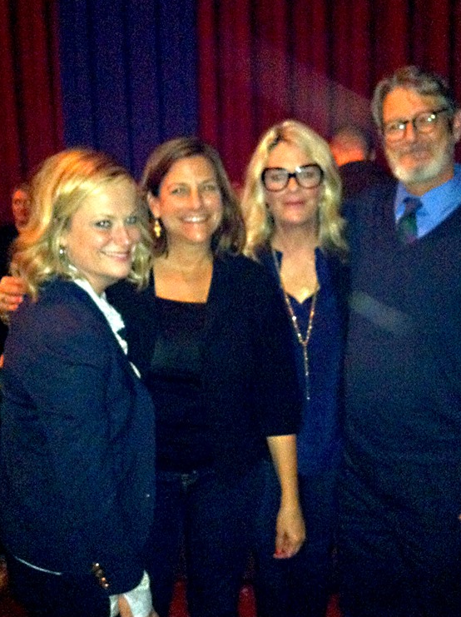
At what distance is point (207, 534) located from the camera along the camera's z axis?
156 centimetres

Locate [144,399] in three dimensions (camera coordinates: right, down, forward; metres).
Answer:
(-0.17, 0.18, 1.27)

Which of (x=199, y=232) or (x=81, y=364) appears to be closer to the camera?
(x=81, y=364)

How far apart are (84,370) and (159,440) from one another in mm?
476

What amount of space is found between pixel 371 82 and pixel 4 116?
8.96ft

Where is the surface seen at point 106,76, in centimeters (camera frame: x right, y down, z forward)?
(-89, -168, 471)

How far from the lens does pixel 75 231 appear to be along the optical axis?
1.31 m

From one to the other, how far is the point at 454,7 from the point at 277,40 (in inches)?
47.6

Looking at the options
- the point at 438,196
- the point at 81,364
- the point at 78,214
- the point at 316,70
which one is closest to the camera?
the point at 81,364

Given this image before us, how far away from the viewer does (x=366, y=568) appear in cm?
167

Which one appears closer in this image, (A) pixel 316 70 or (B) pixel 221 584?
(B) pixel 221 584

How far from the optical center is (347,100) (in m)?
4.53

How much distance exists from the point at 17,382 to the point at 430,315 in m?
0.93

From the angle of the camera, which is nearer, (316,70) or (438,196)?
(438,196)

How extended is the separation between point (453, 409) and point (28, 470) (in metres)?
0.96

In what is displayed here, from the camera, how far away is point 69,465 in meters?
1.11

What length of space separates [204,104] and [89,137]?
2.93 ft

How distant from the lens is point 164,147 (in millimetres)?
1616

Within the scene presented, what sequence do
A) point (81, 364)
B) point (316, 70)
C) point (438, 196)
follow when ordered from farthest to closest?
1. point (316, 70)
2. point (438, 196)
3. point (81, 364)

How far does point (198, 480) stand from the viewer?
61.5 inches

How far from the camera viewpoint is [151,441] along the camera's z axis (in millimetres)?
1281

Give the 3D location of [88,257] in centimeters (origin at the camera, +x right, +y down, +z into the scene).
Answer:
(-29, -10, 132)

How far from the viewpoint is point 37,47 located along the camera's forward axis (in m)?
4.77
